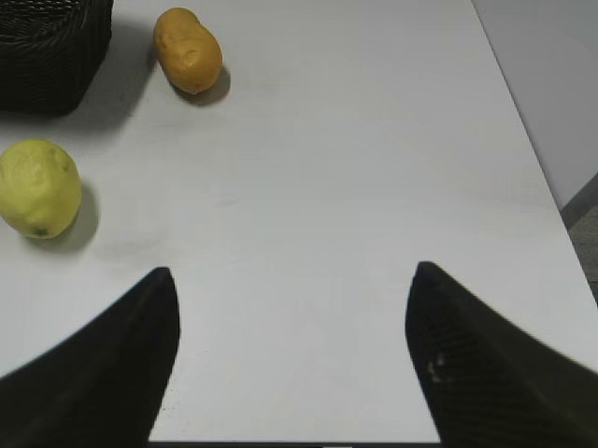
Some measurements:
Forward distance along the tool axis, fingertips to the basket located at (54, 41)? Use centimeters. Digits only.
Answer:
34.4
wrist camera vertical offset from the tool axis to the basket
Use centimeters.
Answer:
up 3.7
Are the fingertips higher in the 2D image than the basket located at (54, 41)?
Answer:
no
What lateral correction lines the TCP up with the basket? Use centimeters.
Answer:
left 20.9
